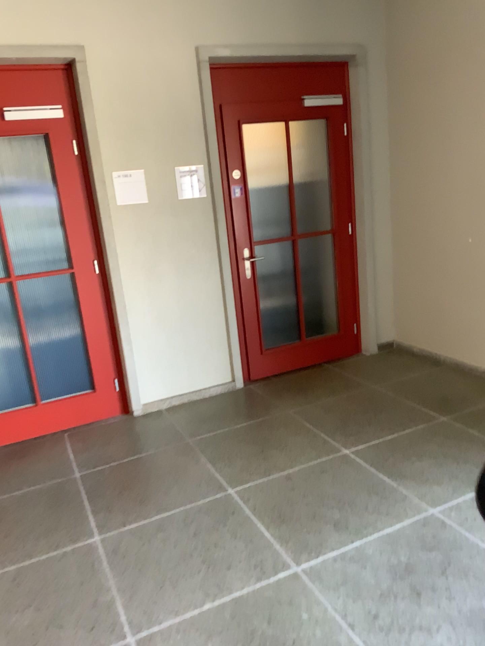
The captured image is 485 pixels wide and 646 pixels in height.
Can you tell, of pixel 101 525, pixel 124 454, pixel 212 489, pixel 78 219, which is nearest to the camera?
pixel 101 525

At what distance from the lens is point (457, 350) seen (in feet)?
13.3

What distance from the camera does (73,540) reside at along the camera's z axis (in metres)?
2.51

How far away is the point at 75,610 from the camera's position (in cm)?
207

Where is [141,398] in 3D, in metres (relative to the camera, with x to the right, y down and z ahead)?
(-0.73, 0.60, 3.90)

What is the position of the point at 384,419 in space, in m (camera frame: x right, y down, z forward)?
(0.91, 0.66, 3.41)

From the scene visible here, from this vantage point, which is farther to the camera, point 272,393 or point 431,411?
point 272,393

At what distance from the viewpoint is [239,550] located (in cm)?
232

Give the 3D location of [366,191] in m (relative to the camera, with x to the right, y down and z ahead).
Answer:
(1.02, -1.01, 4.38)

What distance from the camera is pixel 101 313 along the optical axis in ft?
12.3

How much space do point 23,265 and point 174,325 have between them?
3.64 feet

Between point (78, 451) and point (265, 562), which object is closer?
point (265, 562)

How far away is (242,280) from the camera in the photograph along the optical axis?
13.6ft

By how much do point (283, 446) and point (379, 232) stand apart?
221 centimetres

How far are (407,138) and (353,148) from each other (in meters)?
0.41

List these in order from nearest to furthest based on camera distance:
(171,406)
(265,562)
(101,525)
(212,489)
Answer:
(265,562) → (101,525) → (212,489) → (171,406)

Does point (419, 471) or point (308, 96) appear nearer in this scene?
point (419, 471)

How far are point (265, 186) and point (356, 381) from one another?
1658 mm

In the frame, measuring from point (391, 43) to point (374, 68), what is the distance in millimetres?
214

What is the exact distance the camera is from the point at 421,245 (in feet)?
13.9

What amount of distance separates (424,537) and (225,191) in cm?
265

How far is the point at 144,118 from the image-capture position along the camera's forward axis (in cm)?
358

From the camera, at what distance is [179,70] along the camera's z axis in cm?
362
